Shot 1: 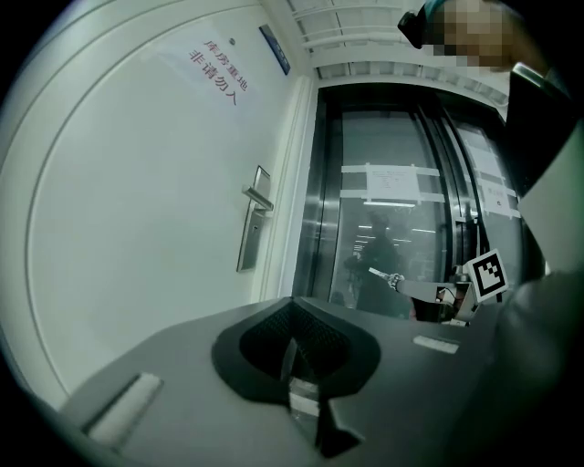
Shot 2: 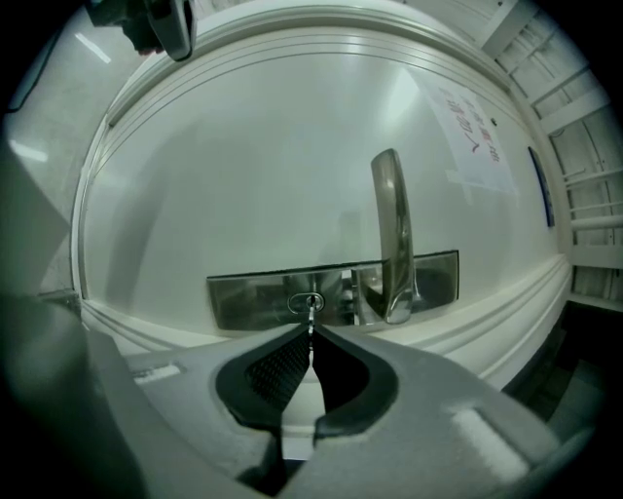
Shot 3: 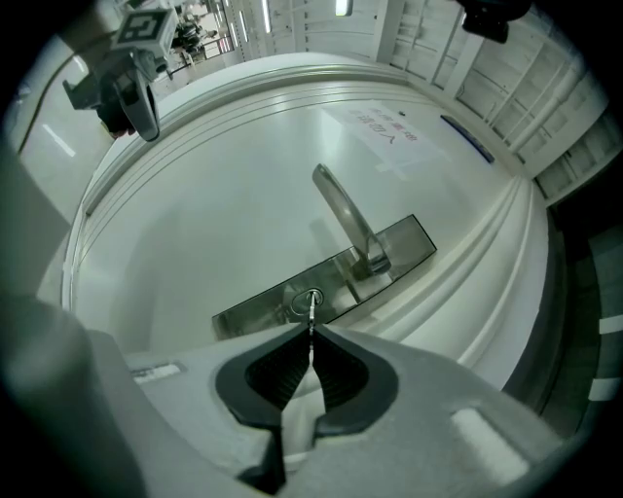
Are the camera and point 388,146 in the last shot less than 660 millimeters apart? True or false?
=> True
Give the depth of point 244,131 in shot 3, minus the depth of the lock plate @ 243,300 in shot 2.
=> 137 millimeters
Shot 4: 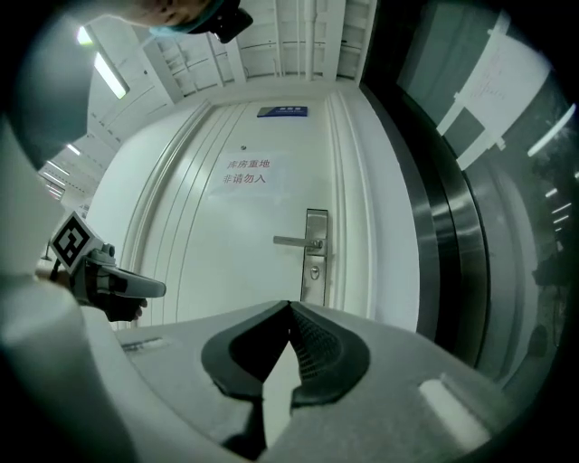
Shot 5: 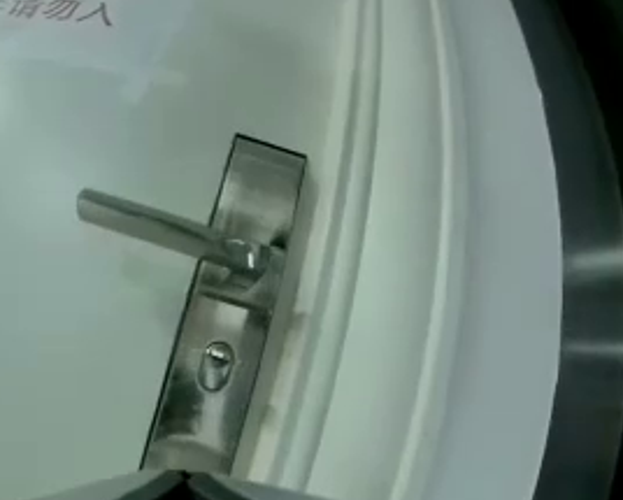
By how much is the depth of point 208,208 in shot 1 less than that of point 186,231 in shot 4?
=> 177 millimeters
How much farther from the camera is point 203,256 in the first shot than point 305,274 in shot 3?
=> 90 millimeters
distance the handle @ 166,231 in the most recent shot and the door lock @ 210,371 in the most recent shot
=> 112 millimeters
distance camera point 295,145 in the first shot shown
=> 540 millimeters
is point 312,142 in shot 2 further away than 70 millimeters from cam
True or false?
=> True
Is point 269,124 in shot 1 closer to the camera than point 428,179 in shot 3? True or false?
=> False
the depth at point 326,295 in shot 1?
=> 743 millimeters
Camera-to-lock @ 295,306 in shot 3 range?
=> 164 millimeters
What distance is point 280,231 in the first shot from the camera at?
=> 492 millimeters
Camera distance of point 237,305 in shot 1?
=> 371 millimeters
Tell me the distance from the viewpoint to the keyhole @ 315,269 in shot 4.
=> 386 millimeters
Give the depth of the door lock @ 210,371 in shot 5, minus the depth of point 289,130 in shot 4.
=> -329 millimeters
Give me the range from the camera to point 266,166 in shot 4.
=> 509 millimeters
